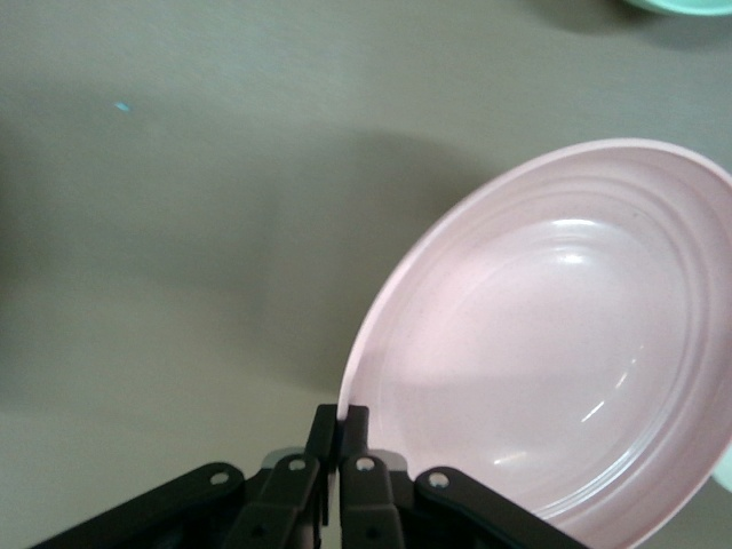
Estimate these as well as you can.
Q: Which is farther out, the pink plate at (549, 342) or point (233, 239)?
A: Point (233, 239).
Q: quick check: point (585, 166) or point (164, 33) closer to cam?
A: Point (585, 166).
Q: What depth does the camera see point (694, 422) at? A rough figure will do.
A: 218 millimetres.
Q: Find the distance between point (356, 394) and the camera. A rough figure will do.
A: 172 millimetres.
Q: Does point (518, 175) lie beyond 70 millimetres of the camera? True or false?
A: True.
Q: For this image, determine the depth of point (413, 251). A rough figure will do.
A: 159 millimetres.
